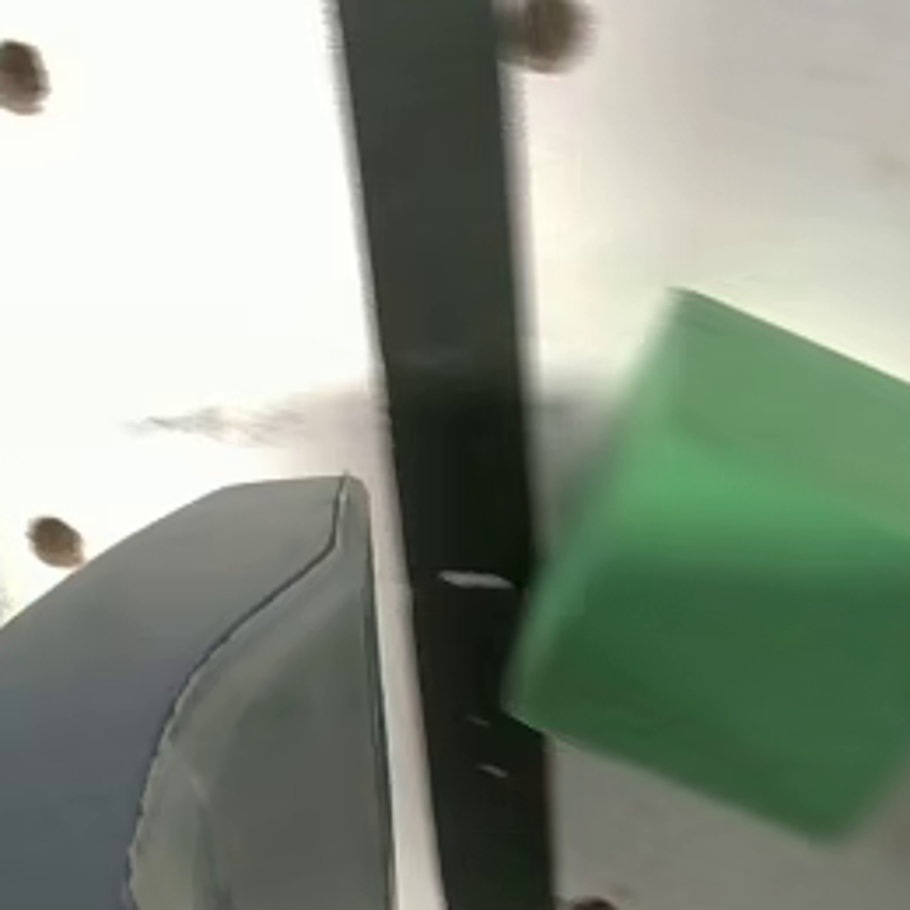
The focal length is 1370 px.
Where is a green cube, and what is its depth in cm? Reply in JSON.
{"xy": [792, 565], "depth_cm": 13.3}
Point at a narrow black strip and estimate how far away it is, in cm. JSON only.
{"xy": [418, 5], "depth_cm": 15.0}
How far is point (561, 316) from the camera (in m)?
0.166
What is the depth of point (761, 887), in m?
0.209
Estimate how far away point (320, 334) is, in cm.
17.5
